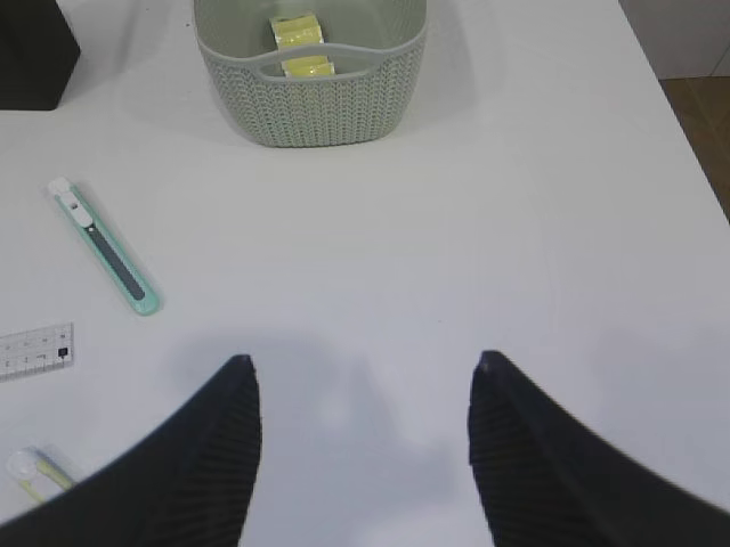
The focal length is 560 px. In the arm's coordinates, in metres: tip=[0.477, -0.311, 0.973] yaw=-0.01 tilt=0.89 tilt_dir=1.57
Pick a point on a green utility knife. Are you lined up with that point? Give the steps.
Green utility knife: at (84, 219)
Going straight down, the gripper lands at: (360, 466)
Gap right in the picture: about -0.179 m
Gap up in the picture: about 0.157 m
Picture right, in the arm's axes = (cos(yaw), sin(yaw)) = (cos(-0.01), sin(-0.01)) = (1.000, -0.010)
Picture up, in the arm's axes = (-sin(yaw), cos(yaw)) = (0.010, 1.000)
Move = gap right * picture right + gap up * picture up = -0.179 * (1.000, -0.010) + 0.157 * (0.010, 1.000) = (-0.177, 0.159) m
New position = tip + move = (0.477, -0.311) + (-0.177, 0.159) = (0.300, -0.152) m
Length of the move = sqrt((-0.177)^2 + 0.159^2) = 0.238 m
Lined up (within 0.02 m)? 0.238 >= 0.02, so no
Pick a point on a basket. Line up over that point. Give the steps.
Basket: at (373, 37)
Going straight down, the gripper lands at: (360, 466)
Gap right in the picture: about 0.017 m
Gap up in the picture: about 0.356 m
Picture right, in the arm's axes = (cos(yaw), sin(yaw)) = (cos(-0.01), sin(-0.01)) = (1.000, -0.010)
Picture up, in the arm's axes = (-sin(yaw), cos(yaw)) = (0.010, 1.000)
Move = gap right * picture right + gap up * picture up = 0.017 * (1.000, -0.010) + 0.356 * (0.010, 1.000) = (0.021, 0.356) m
New position = tip + move = (0.477, -0.311) + (0.021, 0.356) = (0.498, 0.045) m
Length of the move = sqrt(0.021^2 + 0.356^2) = 0.357 m
Lined up before moving (within 0.02 m)? 0.357 >= 0.02, so no
